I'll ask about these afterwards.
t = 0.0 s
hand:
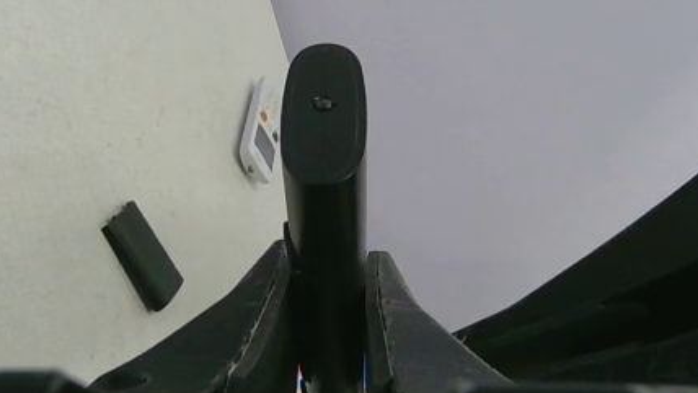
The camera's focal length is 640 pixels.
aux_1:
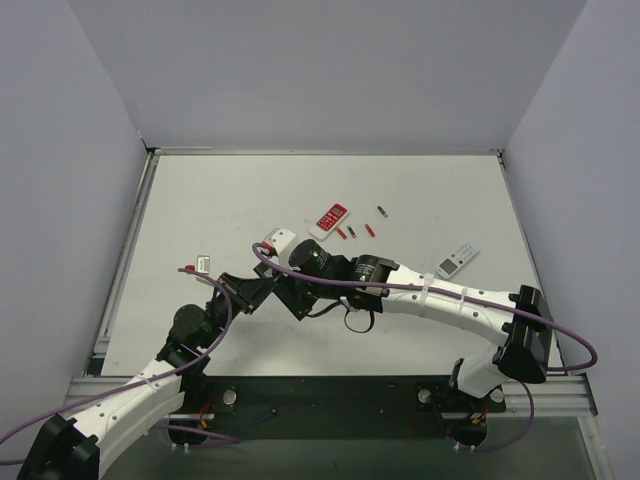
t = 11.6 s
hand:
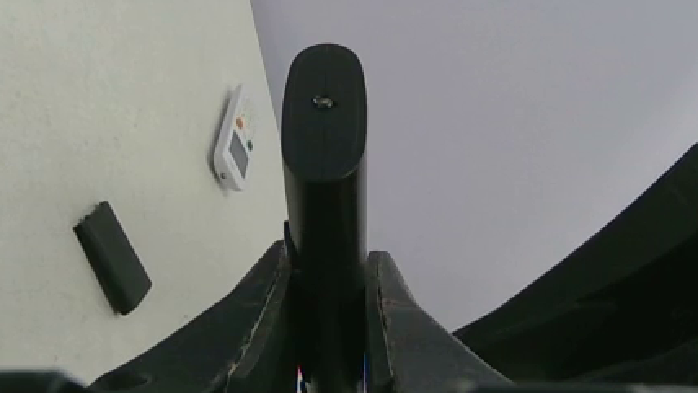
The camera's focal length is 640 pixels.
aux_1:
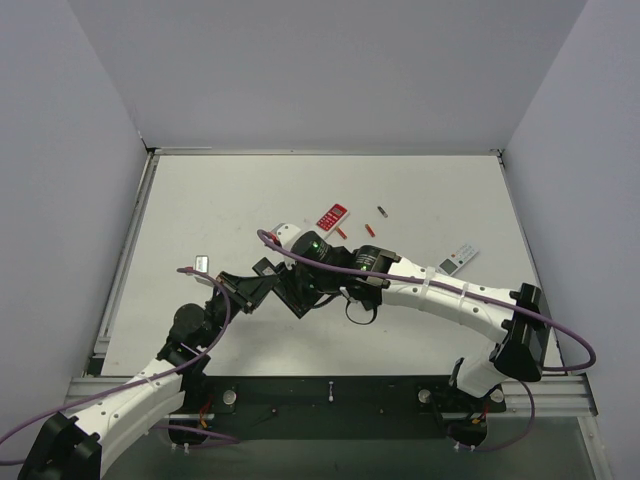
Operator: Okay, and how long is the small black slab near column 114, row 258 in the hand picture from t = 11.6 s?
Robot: 6 cm
